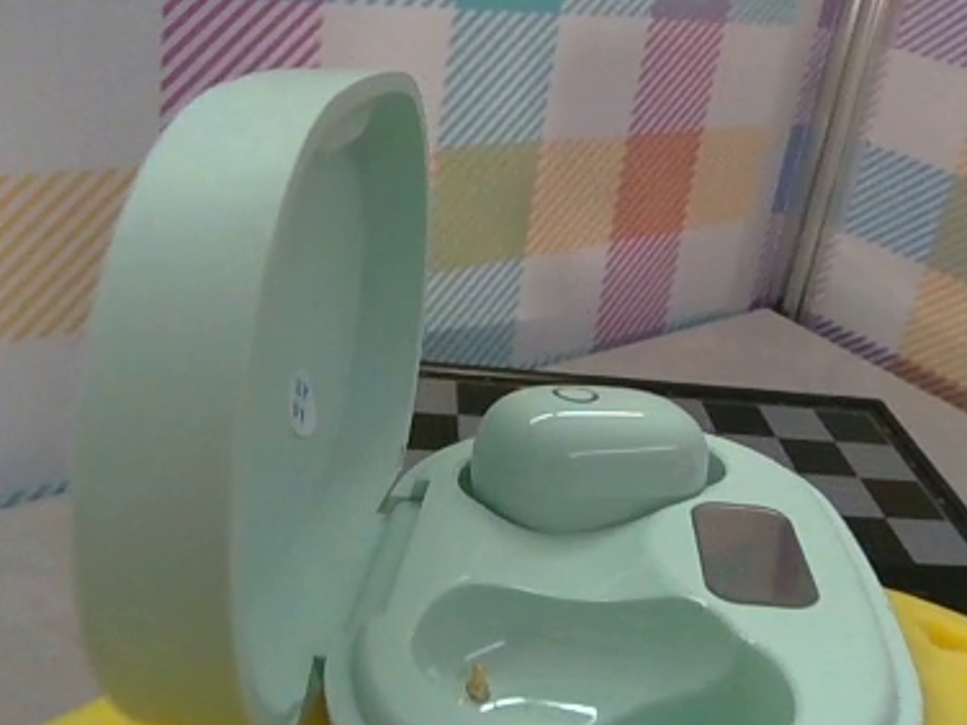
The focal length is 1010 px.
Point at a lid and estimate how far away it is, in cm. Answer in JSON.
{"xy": [250, 368], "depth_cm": 5.1}
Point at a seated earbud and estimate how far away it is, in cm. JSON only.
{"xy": [569, 458], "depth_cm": 8.1}
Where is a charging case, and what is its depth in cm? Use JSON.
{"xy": [667, 698], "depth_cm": 6.7}
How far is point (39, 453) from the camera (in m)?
0.53
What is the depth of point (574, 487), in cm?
8.1
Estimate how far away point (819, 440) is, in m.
0.64
